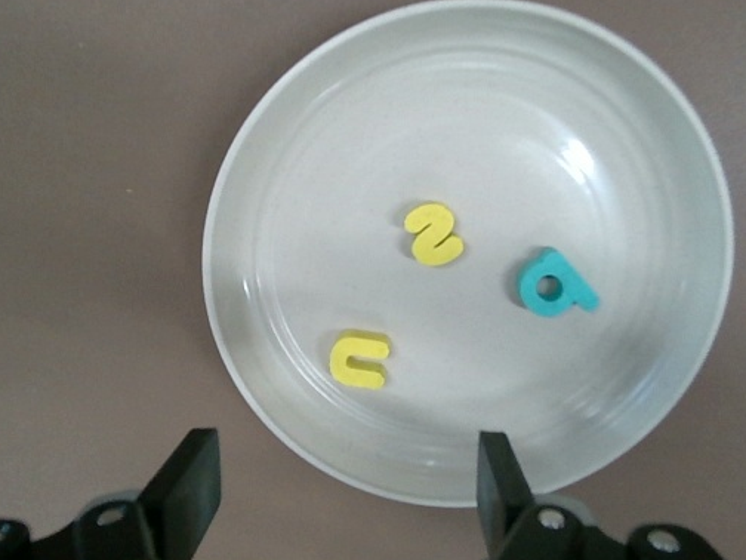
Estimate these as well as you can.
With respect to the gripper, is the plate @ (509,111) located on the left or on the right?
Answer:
right
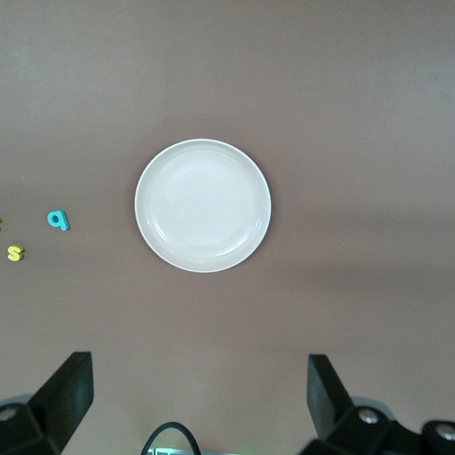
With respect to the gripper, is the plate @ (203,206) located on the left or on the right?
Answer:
left
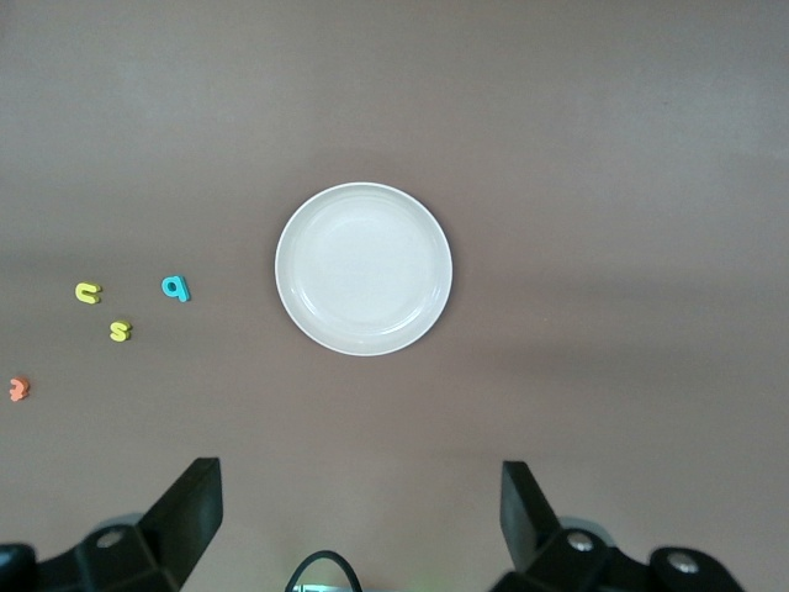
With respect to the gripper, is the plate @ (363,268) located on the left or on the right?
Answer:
left
